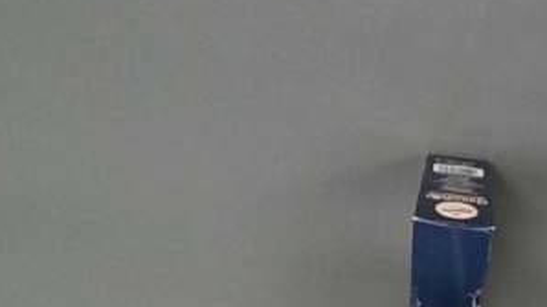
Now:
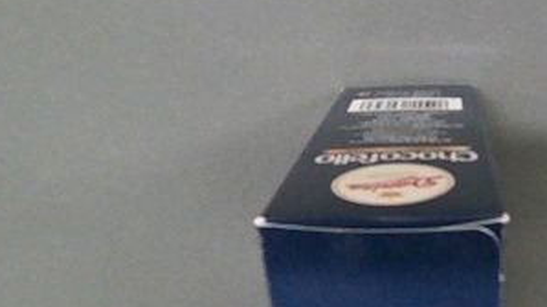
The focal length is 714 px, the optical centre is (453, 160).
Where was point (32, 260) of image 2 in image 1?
[240, 208]
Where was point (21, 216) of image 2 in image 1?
[240, 186]
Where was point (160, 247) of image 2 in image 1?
[305, 209]
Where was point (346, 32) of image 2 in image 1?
[412, 119]
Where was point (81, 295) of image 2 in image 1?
[261, 229]
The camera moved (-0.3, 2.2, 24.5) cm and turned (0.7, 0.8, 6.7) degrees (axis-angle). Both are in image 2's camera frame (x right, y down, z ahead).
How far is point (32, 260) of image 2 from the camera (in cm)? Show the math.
In image 1: (240, 208)
Lens distortion: small
Corrected for the turn = (240, 208) rotated by (-0.7, -0.8, -6.7) degrees = (236, 242)
Disparity in x = 236 − 32 = 204 px
Pixels from centre = 236 − 453 = -217 px
Depth = (focal length × move right − pixels from centre × move ahead) ÷ disparity = (714 × (-0.3) − (-217) × 24.5) ÷ 204 = (-214.2 − (-5316.5)) ÷ 204 = 5102.3 ÷ 204 = 25.0 cm
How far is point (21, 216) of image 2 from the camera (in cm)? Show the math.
In image 1: (240, 186)
Lens distortion: small
Corrected for the turn = (240, 186) rotated by (-0.7, -0.8, -6.7) degrees = (234, 220)
Disparity in x = 234 − 21 = 213 px
Pixels from centre = 234 − 453 = -219 px
Depth = (focal length × move right − pixels from centre × move ahead) ÷ disparity = (714 × (-0.3) − (-219) × 24.5) ÷ 213 = (-214.2 − (-5365.5)) ÷ 213 = 5151.3 ÷ 213 = 24.2 cm
